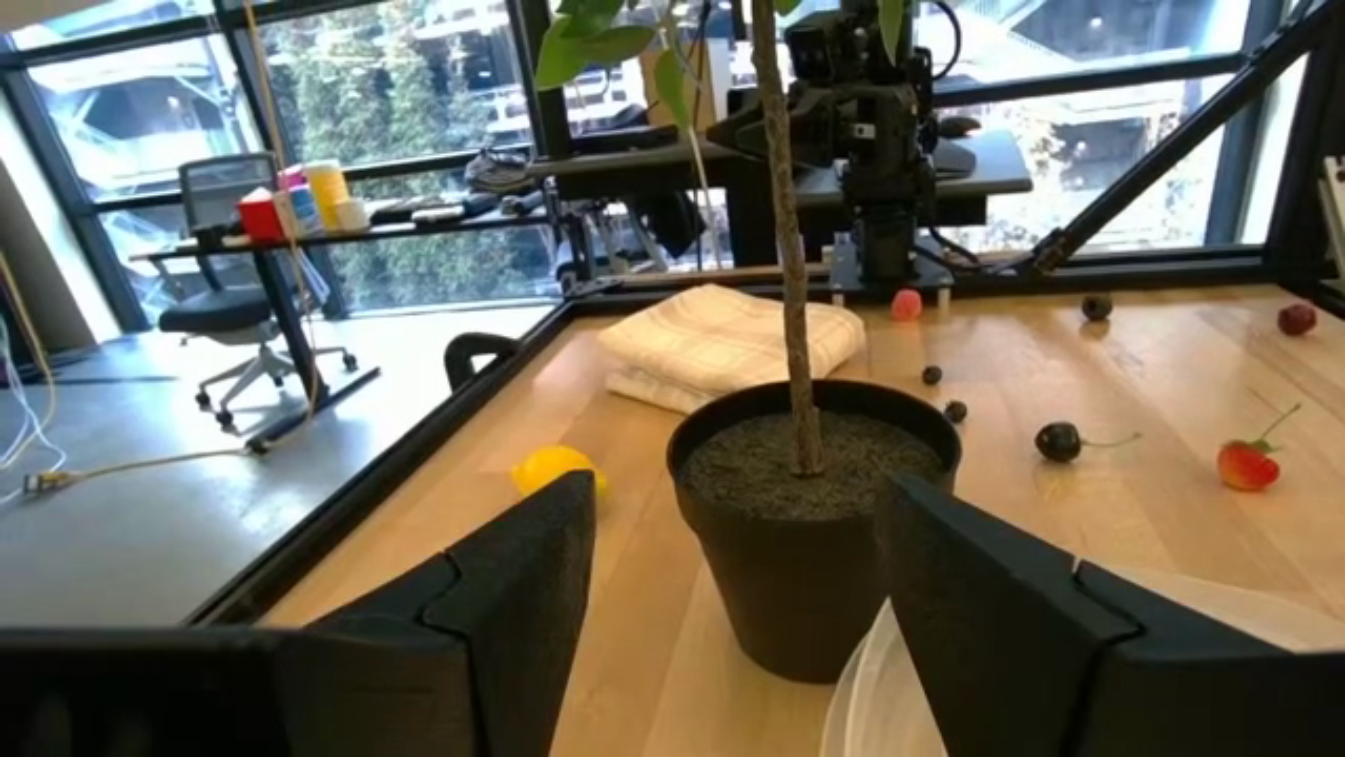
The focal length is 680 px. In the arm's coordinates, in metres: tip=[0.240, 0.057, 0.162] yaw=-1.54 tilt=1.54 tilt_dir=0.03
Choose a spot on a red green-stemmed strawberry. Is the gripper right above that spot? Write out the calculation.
Red green-stemmed strawberry: at (1249, 469)
Spot straight below the gripper: below the image
Offset right in the image ≈ 0.283 m
Offset up in the image ≈ 0.229 m
Image right, in the arm's axes = (cos(yaw), sin(yaw)) = (cos(-1.54), sin(-1.54)) = (0.031, -1.000)
Image up, in the arm's axes = (-sin(yaw), cos(yaw)) = (1.000, 0.031)
Move = offset right × image right + offset up × image up = 0.283 × (0.031, -1.000) + 0.229 × (1.000, 0.031) = (0.238, -0.276) m
New position = tip + move = (0.240, 0.057) + (0.238, -0.276) = (0.478, -0.219) m
Length of the move = √(0.238² + (-0.276)²) = 0.364 m
Lined up (within 0.02 m)? 0.364 ≥ 0.02, so no
